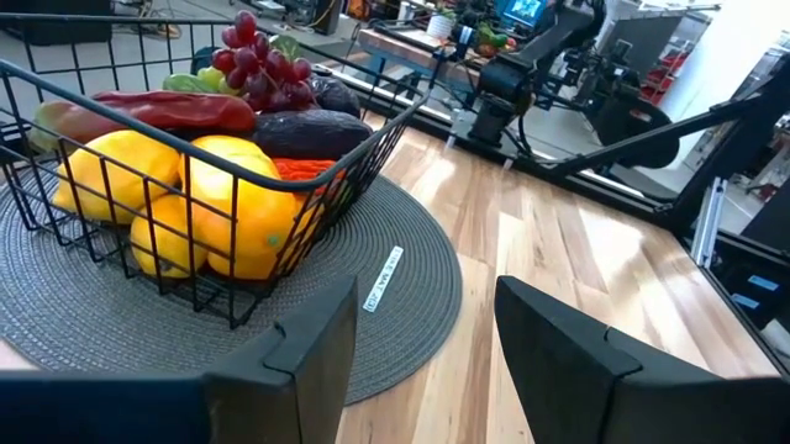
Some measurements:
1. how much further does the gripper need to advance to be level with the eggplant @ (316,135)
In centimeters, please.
21.1 centimeters
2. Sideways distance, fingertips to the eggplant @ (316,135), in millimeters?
left 72 millimeters
